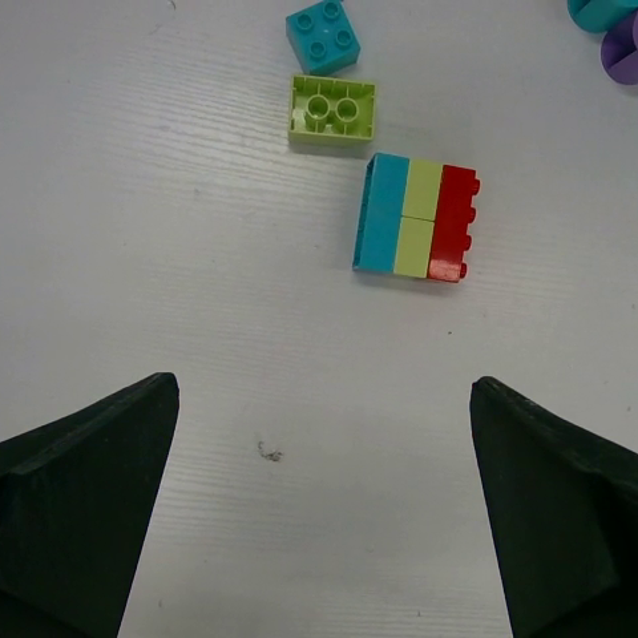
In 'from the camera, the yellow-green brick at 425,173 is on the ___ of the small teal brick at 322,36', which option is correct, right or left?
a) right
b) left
a)
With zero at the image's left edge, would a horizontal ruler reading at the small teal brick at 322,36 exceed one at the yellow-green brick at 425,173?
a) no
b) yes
a)
